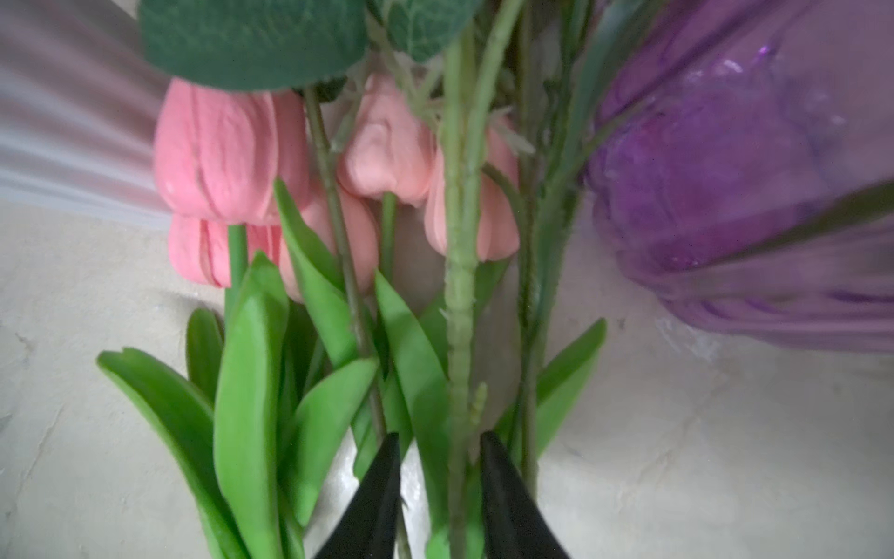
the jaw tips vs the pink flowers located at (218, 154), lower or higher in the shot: lower
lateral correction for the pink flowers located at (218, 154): left
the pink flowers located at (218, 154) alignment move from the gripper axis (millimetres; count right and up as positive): (-55, 78)
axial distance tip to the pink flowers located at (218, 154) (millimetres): 17
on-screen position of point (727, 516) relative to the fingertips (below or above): below
